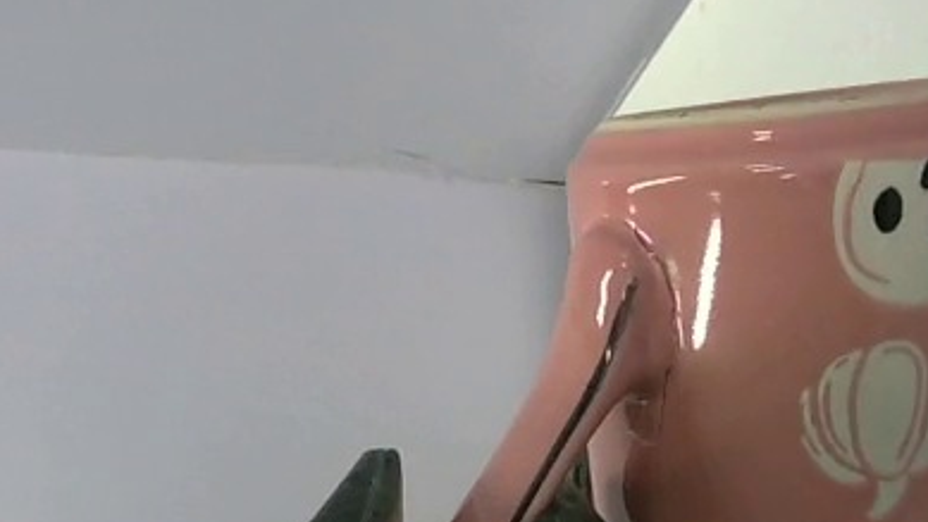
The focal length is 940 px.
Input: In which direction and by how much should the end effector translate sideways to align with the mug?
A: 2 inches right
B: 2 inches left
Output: A: 2 inches right
